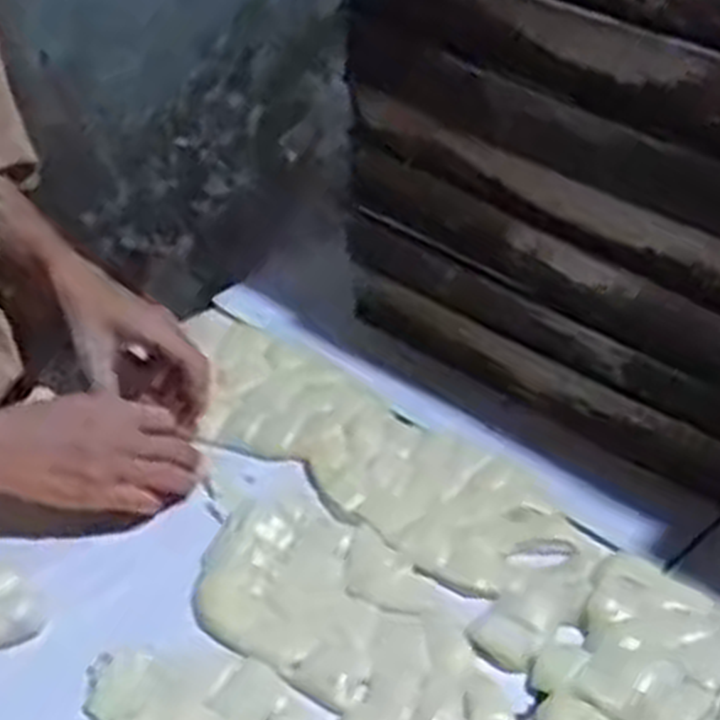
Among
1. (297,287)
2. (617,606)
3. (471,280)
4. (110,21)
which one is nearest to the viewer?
(617,606)

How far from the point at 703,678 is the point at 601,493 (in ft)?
0.637

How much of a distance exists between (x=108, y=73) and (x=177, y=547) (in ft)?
2.608

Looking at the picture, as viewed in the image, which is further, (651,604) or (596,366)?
(596,366)

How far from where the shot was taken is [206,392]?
0.976 metres

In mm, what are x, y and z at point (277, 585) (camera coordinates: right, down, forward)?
(-56, 155, 832)

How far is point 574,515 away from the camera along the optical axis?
89.5cm

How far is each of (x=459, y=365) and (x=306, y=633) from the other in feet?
1.042

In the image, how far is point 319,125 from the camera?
1637 millimetres

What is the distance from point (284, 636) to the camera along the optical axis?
79.6 cm

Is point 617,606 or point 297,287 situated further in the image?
point 297,287

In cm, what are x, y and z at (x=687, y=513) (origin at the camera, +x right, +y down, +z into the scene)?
(24.3, 11.4, 88.1)

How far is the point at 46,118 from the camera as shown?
1.484 m

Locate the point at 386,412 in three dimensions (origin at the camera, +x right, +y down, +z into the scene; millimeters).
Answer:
(22, 42, 980)

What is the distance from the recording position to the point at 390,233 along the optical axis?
40.81 inches

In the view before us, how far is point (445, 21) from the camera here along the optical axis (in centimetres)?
89.9

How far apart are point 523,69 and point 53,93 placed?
77.6 cm

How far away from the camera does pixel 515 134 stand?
2.968ft

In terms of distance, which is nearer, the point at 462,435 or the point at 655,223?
the point at 655,223

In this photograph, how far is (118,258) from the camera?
1.556 m

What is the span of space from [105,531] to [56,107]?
74.5cm

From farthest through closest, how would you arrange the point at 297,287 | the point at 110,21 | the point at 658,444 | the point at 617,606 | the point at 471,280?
the point at 297,287
the point at 110,21
the point at 471,280
the point at 658,444
the point at 617,606

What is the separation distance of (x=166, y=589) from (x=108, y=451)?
0.107 metres
